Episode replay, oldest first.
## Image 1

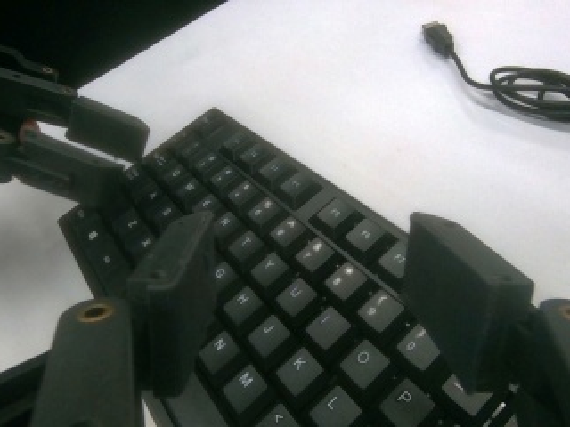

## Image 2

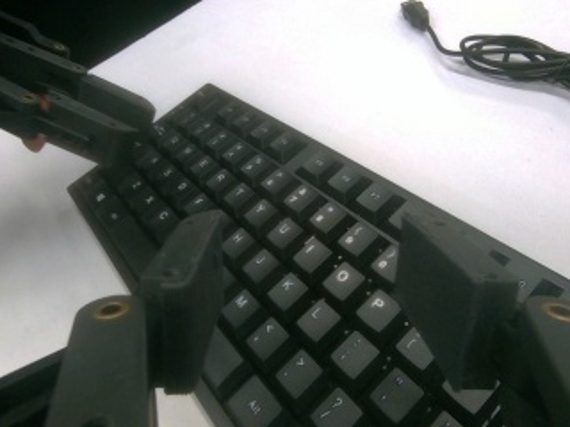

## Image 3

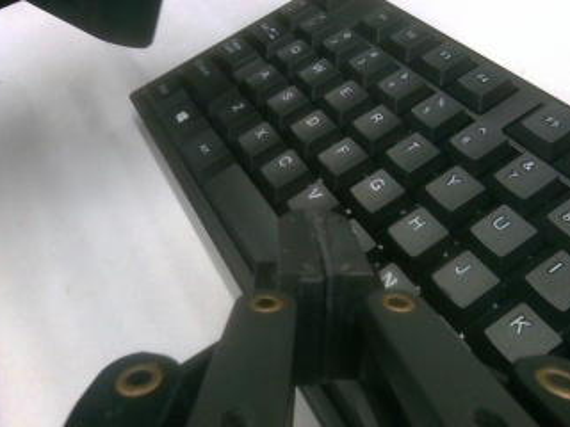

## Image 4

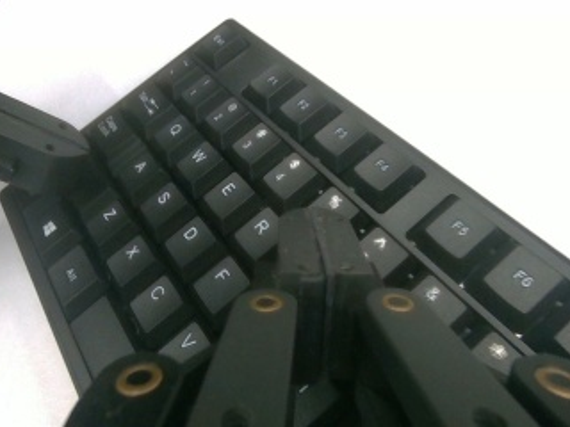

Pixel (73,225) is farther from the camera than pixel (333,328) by 6 cm.
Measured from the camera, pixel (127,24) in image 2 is 48 cm away.
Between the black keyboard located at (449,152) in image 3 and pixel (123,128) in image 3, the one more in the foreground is the black keyboard located at (449,152) in image 3.
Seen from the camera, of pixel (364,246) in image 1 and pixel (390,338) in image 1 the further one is pixel (364,246) in image 1.
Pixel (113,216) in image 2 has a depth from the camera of 22 cm.
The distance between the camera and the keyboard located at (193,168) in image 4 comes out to 14 cm.
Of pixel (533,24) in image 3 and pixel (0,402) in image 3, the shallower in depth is pixel (0,402) in image 3.
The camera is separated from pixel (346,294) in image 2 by 16 cm.
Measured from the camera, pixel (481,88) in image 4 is 15 cm away.
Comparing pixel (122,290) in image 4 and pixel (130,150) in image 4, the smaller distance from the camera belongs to pixel (122,290) in image 4.
